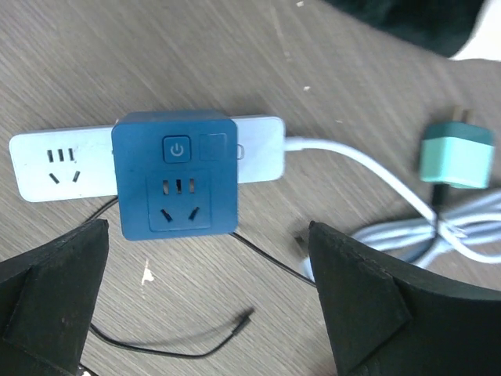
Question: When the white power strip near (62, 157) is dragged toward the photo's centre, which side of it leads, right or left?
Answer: right

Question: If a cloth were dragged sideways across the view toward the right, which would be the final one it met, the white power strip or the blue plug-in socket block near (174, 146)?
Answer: the blue plug-in socket block

